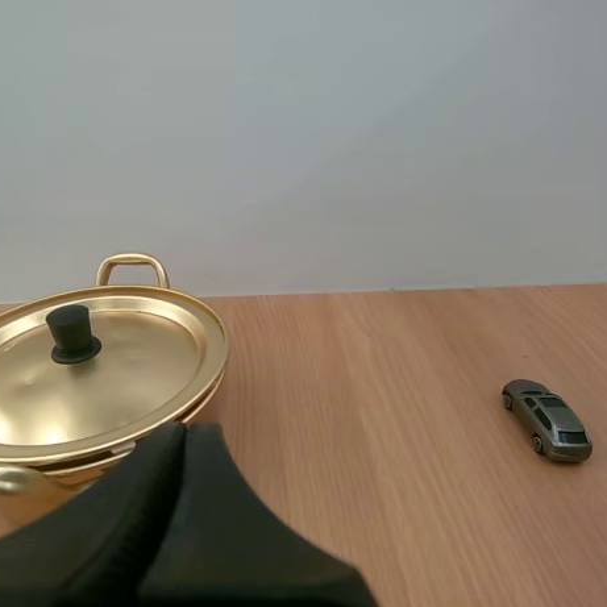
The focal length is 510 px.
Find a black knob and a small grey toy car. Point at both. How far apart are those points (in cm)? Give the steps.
Black knob: pixel (74, 336), depth ≈ 27.2 cm
Small grey toy car: pixel (548, 419), depth ≈ 29.9 cm
Gap in the image plane ≈ 27.4 cm
Depth gap = 29.9 − 27.2 = 2.7 cm
Total distance = √(gap in the image plane² + depth gap²) = √(27.4² + 2.7²) = 27.5 cm
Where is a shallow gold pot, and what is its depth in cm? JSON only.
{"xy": [74, 385], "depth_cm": 26.0}
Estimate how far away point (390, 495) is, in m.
0.284
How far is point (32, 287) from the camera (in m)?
0.505
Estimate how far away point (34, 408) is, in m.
0.250
